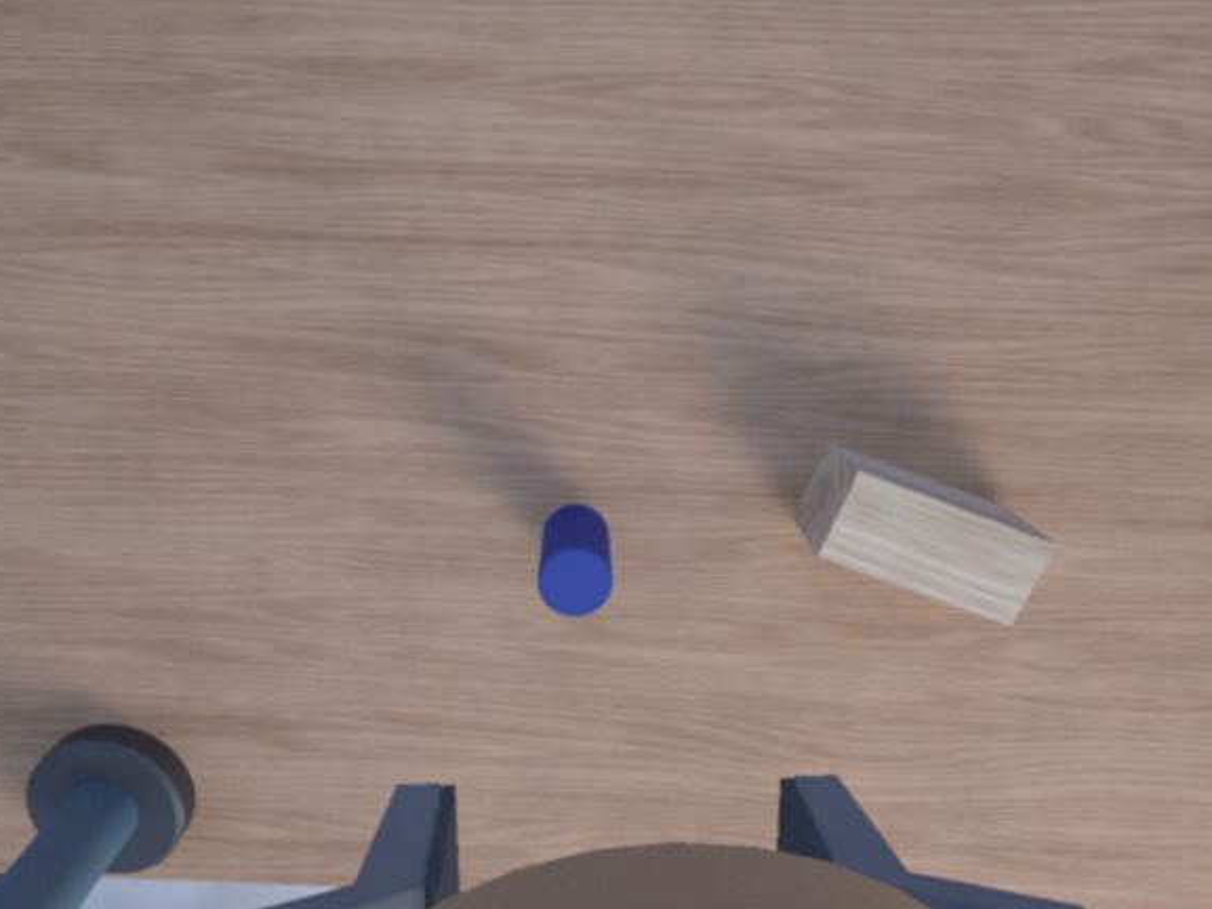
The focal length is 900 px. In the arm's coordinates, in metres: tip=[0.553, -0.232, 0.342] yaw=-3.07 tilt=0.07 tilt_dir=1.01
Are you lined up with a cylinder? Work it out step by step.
Cylinder: at (575, 560)
Going straight down, the gripper lands at: (592, 393)
Gap right in the image: about -0.009 m
Gap up in the image: about -0.064 m
Image right, in the arm's axes = (cos(yaw), sin(yaw)) = (cos(-3.07), sin(-3.07)) = (-0.997, -0.072)
Image up, in the arm's axes = (-sin(yaw), cos(yaw)) = (0.072, -0.997)
Move = gap right * image right + gap up * image up = -0.009 * (-0.997, -0.072) + (-0.064) * (0.072, -0.997) = (0.004, 0.064) m
New position = tip + move = (0.553, -0.232) + (0.004, 0.064) = (0.557, -0.168) m
Length of the move = sqrt(0.004^2 + 0.064^2) = 0.064 m
Lined up (within 0.02 m)? 0.064 >= 0.02, so no
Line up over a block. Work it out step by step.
Block: at (920, 535)
Going straight down, the gripper lands at: (592, 393)
Gap right in the image: about 0.150 m
Gap up in the image: about -0.056 m
Image right, in the arm's axes = (cos(yaw), sin(yaw)) = (cos(-3.07), sin(-3.07)) = (-0.997, -0.072)
Image up, in the arm's axes = (-sin(yaw), cos(yaw)) = (0.072, -0.997)
Move = gap right * image right + gap up * image up = 0.150 * (-0.997, -0.072) + (-0.056) * (0.072, -0.997) = (-0.154, 0.045) m
New position = tip + move = (0.553, -0.232) + (-0.154, 0.045) = (0.399, -0.187) m
Length of the move = sqrt((-0.154)^2 + 0.045^2) = 0.160 m
Already lined up (within 0.02 m)? 0.160 >= 0.02, so no
